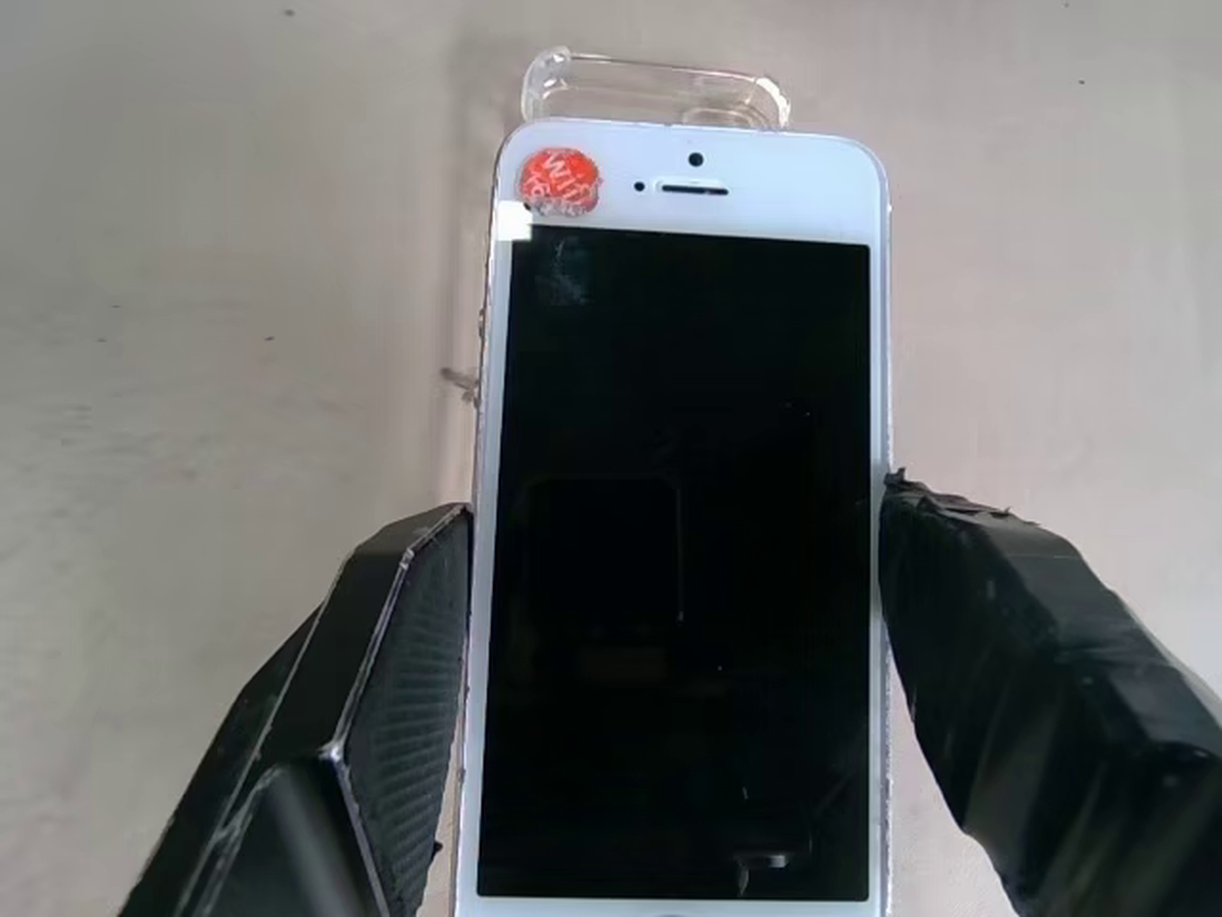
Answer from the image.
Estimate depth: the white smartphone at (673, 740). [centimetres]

approx. 9.4 cm

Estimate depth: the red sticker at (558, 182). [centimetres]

approx. 10.7 cm

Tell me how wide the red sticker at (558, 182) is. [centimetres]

approx. 1.1 cm

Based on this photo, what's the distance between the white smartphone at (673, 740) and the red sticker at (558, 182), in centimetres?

approx. 7.7 cm

